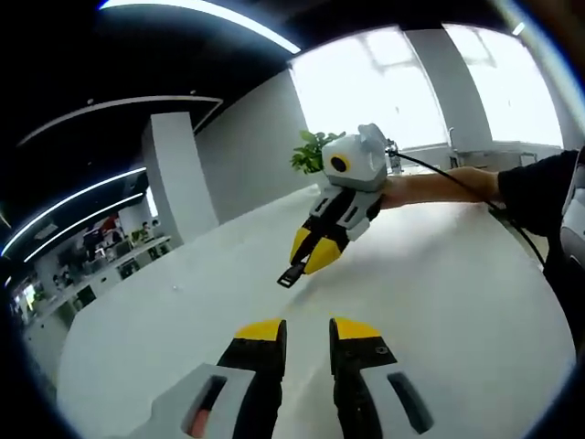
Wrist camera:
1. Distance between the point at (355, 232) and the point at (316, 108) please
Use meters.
2.56 meters
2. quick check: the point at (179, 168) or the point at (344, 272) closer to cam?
The point at (344, 272)
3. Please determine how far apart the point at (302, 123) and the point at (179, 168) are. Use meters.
1.93 meters
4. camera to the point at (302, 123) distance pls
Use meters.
2.35 meters
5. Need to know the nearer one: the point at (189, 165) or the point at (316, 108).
The point at (316, 108)
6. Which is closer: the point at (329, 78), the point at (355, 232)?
The point at (355, 232)
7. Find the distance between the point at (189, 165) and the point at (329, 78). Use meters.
2.43 meters
